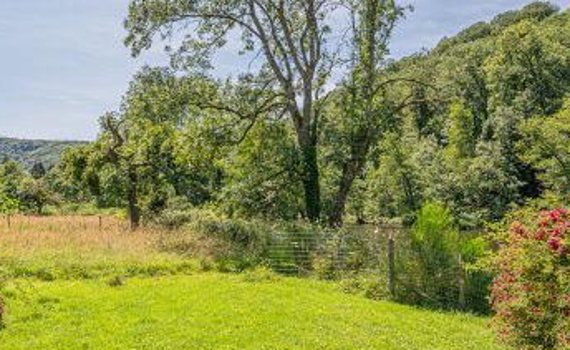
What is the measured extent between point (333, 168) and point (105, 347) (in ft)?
59.9

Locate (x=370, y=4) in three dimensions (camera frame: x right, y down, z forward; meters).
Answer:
(3.19, -6.63, 19.27)

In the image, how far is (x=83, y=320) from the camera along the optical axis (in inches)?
326

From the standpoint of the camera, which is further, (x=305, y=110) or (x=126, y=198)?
(x=126, y=198)

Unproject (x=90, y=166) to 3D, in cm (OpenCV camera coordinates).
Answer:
(-1176, -50, 2814)

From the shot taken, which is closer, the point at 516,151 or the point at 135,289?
the point at 135,289

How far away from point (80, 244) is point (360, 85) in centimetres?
1250

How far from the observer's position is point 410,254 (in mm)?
12930

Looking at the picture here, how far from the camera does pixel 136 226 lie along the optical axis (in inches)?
837

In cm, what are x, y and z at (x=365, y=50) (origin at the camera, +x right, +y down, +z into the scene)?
(304, -490, 1959)

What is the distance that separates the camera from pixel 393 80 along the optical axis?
20228 millimetres

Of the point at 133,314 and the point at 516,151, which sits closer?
the point at 133,314

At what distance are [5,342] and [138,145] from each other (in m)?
15.2

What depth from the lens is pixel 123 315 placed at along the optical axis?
28.7ft

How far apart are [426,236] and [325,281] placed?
332cm

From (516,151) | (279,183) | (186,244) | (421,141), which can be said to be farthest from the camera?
(421,141)

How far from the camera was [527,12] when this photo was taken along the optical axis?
8204cm

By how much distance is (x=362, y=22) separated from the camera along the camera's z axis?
2002cm

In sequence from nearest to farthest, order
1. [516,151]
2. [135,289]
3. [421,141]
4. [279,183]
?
[135,289], [279,183], [516,151], [421,141]

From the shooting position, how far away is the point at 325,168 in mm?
24219

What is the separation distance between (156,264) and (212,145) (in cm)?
686

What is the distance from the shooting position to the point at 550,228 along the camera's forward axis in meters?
8.34

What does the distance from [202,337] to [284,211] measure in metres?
13.4
